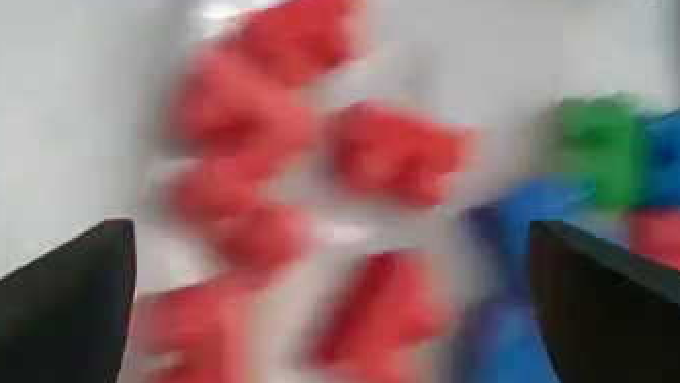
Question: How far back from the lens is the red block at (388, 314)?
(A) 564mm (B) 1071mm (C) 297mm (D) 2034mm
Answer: C

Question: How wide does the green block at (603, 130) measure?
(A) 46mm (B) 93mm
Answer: A

